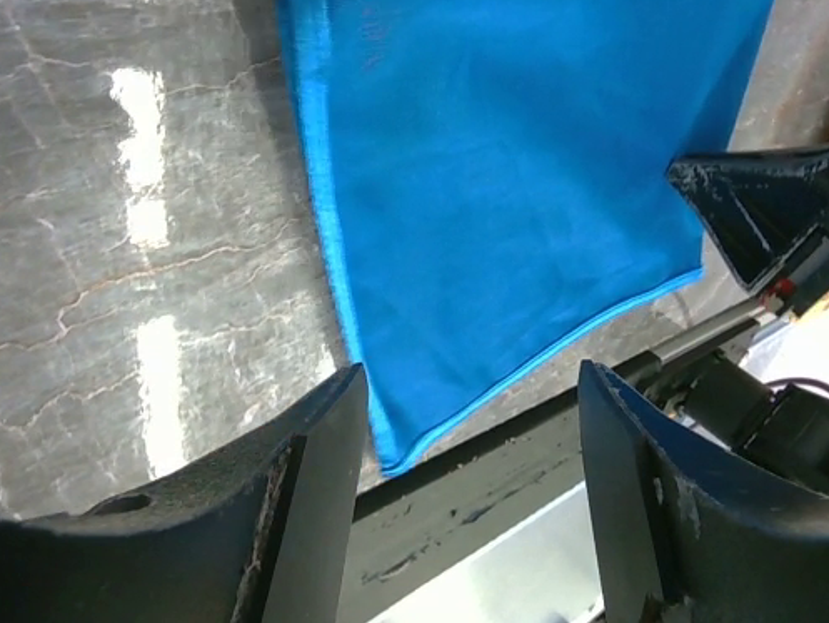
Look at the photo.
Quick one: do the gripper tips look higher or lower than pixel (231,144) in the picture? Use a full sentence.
The gripper tips are lower in the picture.

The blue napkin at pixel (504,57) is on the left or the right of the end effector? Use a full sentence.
Horizontally, the blue napkin is offset from the gripper to the right.

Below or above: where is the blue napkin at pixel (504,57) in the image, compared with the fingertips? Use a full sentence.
In the image, the blue napkin at pixel (504,57) is above the fingertips.

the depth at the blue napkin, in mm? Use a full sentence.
The distance between the lens and the blue napkin is 228mm.

